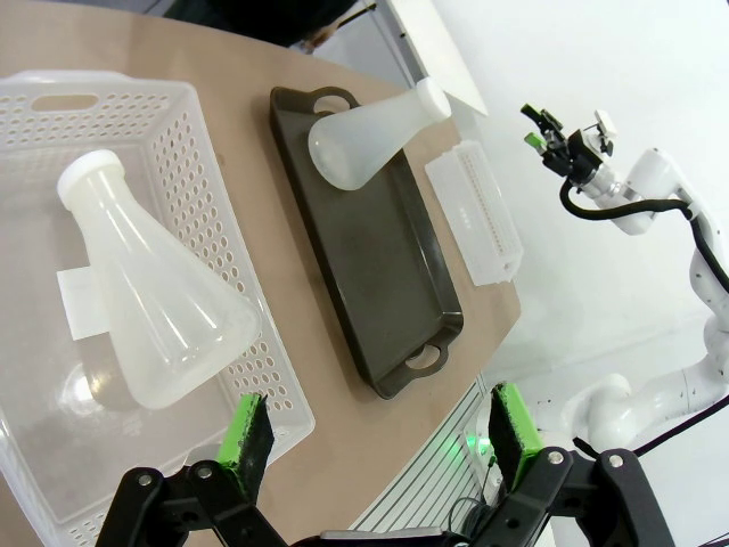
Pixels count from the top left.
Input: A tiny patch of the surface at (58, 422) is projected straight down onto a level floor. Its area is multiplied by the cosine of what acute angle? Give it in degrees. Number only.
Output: 1
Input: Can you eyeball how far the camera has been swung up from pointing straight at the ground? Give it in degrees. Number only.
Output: 55
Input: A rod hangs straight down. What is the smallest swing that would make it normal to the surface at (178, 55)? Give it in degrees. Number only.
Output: 0
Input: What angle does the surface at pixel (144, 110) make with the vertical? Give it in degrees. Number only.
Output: 6
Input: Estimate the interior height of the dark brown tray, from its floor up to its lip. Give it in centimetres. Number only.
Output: 2.2
